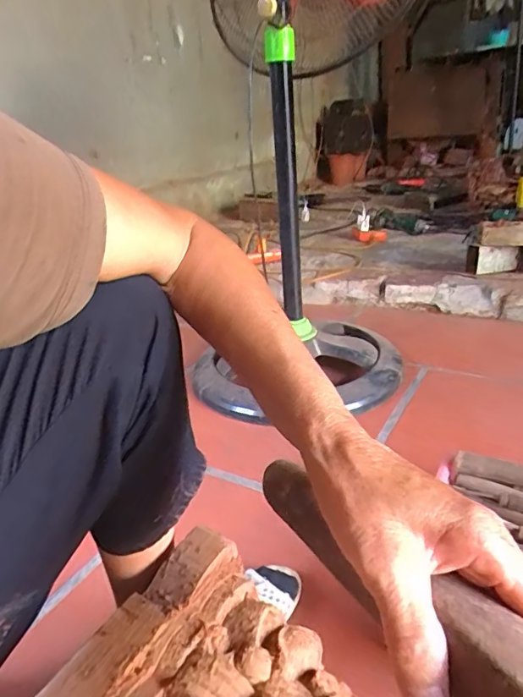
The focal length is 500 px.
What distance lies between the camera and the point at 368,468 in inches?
9.22

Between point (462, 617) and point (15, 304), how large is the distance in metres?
0.260

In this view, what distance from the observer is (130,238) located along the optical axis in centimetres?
31.4

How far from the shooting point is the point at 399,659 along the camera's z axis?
0.642ft

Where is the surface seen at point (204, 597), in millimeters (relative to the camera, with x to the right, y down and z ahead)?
(-46, 199, 398)

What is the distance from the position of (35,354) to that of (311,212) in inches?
95.46

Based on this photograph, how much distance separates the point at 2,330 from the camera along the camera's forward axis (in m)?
0.276

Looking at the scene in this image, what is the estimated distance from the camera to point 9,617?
0.363m

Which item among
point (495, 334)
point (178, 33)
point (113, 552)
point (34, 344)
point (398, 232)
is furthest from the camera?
point (178, 33)

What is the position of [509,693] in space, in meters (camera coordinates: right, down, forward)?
(0.087, 0.120, 0.174)

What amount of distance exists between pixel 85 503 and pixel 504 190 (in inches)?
93.61

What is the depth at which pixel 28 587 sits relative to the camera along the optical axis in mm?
361

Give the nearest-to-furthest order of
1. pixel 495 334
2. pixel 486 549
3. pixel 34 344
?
pixel 486 549 < pixel 34 344 < pixel 495 334

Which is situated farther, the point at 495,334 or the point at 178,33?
the point at 178,33

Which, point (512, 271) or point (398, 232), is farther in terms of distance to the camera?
point (398, 232)

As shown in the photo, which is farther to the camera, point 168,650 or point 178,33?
point 178,33

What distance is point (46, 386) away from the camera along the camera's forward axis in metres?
0.322

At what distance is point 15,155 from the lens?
0.785ft

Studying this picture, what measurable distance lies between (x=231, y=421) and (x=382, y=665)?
528mm

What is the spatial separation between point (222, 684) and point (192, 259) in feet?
0.956

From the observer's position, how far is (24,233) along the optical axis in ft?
0.810

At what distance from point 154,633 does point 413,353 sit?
1.229 m

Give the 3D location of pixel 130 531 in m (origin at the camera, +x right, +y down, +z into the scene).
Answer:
(-0.109, 0.152, 0.415)
